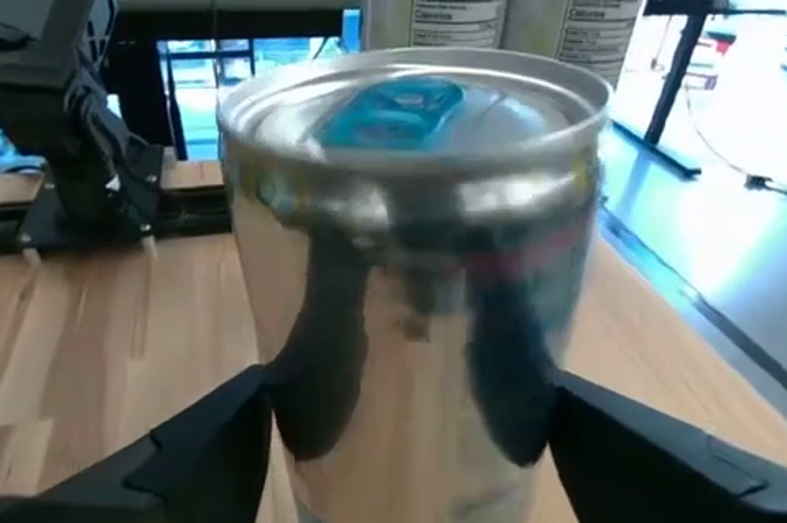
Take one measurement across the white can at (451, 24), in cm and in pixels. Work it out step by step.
Physical size ≈ 5.2 cm
Opposite edges: (364, 24), (502, 24)
Size in the image = 502 - 364 = 138 px
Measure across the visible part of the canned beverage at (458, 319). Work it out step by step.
Physical size ≈ 4.9 cm
Opposite edges: (256, 319), (570, 319)
Size in the image = 570 - 256 = 314 px
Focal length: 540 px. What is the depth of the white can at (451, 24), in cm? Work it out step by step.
Distance from the camera = focal length * physical size / size in the image = 540 * 5.2 / 138 = 20.3 cm
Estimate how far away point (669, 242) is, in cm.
223.7
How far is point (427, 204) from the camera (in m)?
0.063
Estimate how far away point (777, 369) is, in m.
1.667
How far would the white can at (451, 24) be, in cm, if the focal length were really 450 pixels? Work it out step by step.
Distance from the camera = focal length * physical size / size in the image = 450 * 5.2 / 138 = 17.0 cm
